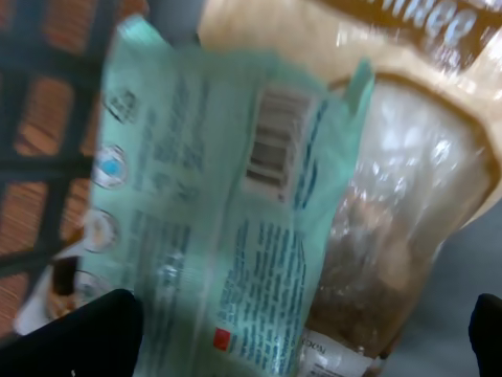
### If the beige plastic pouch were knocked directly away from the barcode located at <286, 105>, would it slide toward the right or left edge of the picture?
Right

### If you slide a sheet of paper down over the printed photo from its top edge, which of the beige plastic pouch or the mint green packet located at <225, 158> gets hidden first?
The beige plastic pouch

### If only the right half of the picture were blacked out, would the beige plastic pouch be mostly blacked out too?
Yes

